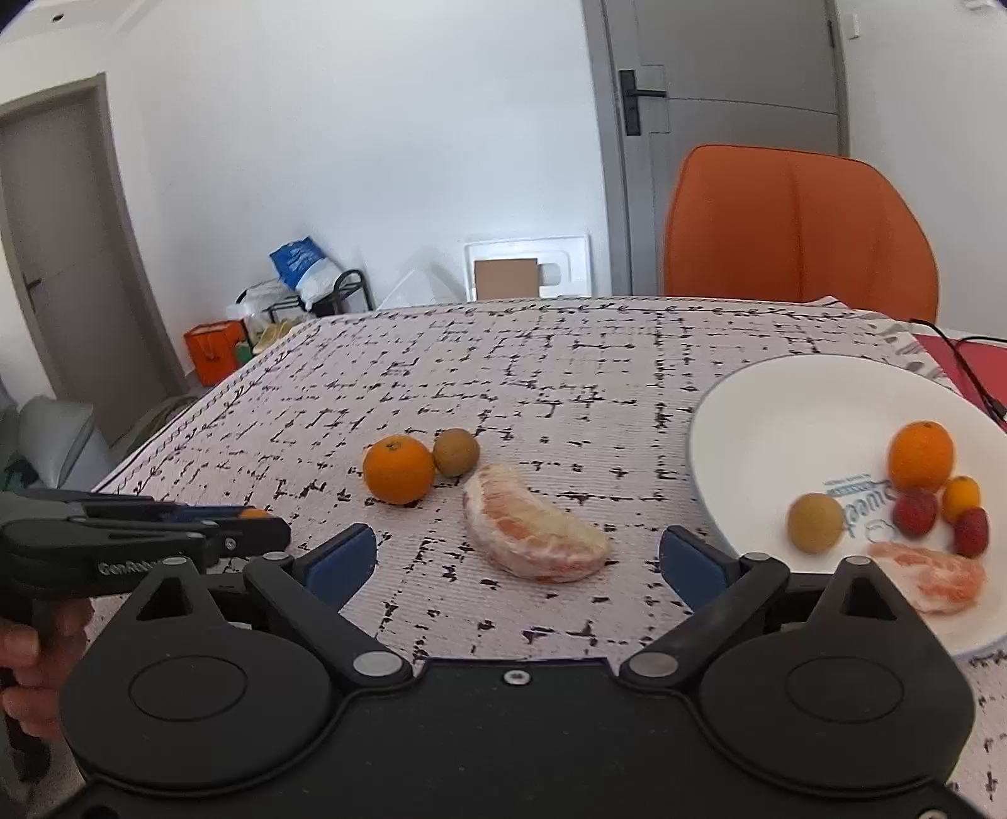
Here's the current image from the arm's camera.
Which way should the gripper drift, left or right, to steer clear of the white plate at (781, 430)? left
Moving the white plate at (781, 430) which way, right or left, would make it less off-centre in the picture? left
